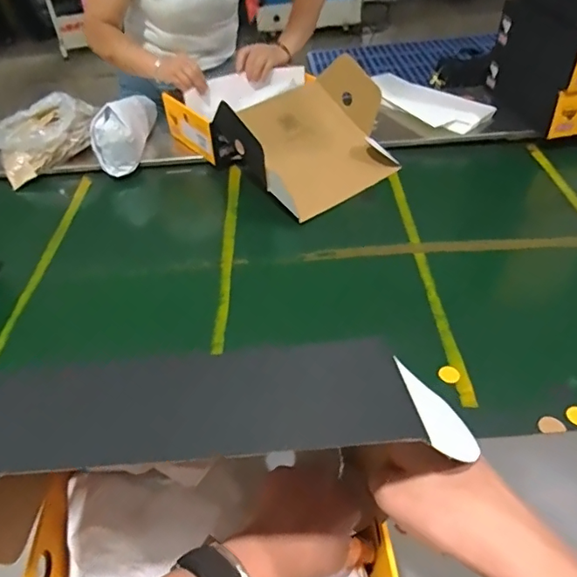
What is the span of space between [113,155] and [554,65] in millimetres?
1036

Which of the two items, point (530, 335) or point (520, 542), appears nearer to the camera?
point (520, 542)

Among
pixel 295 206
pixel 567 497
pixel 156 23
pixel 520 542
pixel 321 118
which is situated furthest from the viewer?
pixel 156 23

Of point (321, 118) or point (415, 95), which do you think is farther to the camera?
point (415, 95)

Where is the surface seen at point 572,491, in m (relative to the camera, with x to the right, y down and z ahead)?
(0.326, 0.233, 0.584)

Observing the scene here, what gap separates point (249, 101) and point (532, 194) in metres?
0.70

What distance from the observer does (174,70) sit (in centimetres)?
115.9

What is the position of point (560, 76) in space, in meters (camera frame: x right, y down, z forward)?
(0.632, -0.492, 1.178)

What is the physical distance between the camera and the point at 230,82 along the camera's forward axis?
3.919 feet

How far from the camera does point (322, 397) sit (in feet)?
1.14

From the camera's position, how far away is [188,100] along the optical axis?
1.14 m

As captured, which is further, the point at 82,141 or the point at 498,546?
the point at 82,141

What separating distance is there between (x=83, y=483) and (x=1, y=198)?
904 millimetres

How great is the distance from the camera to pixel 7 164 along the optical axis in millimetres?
1200

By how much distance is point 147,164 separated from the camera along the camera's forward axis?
1.20 m

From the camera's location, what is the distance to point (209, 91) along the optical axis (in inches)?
47.00

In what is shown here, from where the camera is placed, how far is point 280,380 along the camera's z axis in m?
0.36

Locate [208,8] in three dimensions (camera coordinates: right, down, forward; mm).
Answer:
(-205, -717, 1300)

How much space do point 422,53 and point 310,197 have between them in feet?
4.09

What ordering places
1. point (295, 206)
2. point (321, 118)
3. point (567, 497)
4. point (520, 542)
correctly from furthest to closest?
1. point (321, 118)
2. point (295, 206)
3. point (567, 497)
4. point (520, 542)

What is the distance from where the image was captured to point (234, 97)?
120.7 centimetres

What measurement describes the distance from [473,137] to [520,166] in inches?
5.31

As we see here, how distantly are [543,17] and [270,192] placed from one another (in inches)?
30.45
